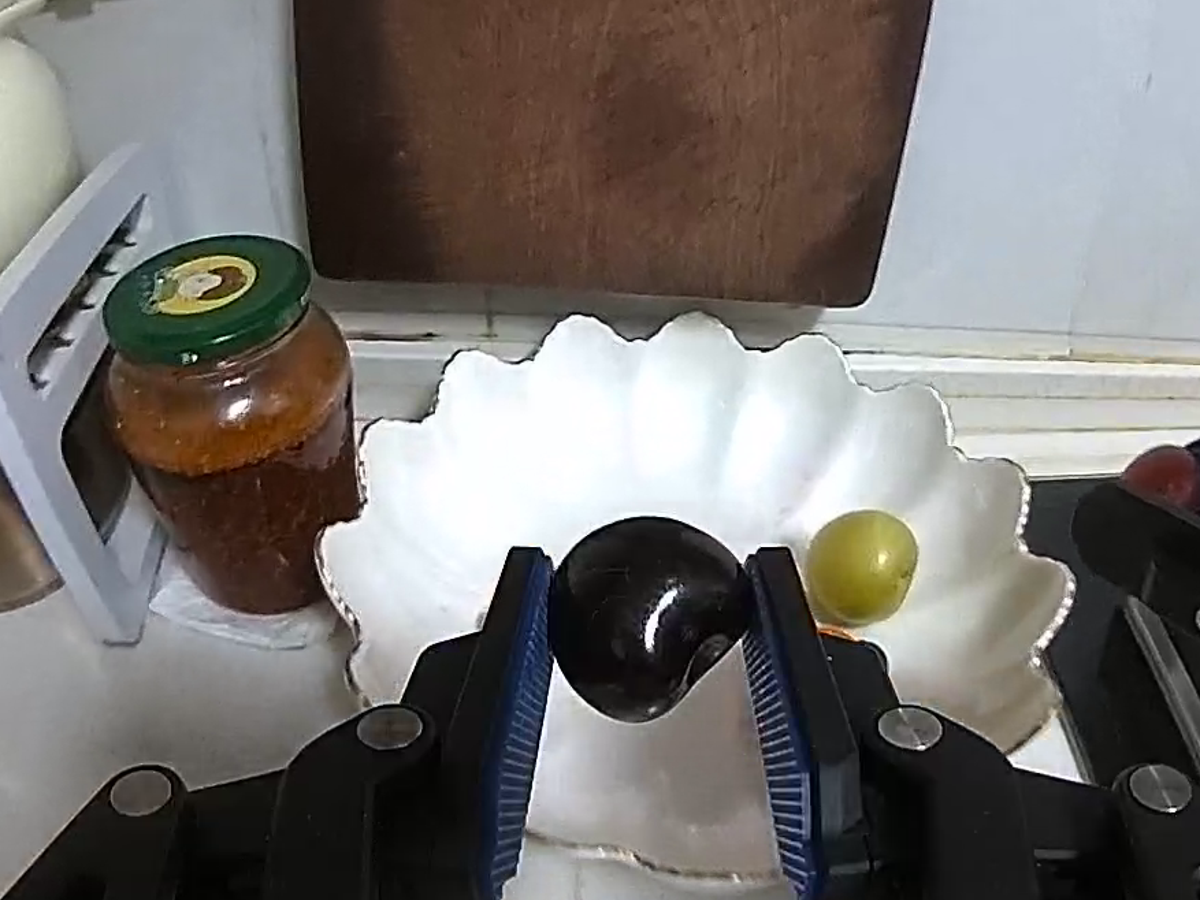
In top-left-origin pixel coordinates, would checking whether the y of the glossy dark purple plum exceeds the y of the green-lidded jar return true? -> Yes.
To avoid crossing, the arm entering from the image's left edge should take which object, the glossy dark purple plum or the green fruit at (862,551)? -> The glossy dark purple plum.
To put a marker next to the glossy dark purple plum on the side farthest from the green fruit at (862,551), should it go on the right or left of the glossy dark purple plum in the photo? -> Left.
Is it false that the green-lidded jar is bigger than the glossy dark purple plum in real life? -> No.
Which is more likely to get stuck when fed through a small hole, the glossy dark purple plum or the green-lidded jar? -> The green-lidded jar.
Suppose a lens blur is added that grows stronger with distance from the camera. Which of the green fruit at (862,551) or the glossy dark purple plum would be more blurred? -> The green fruit.
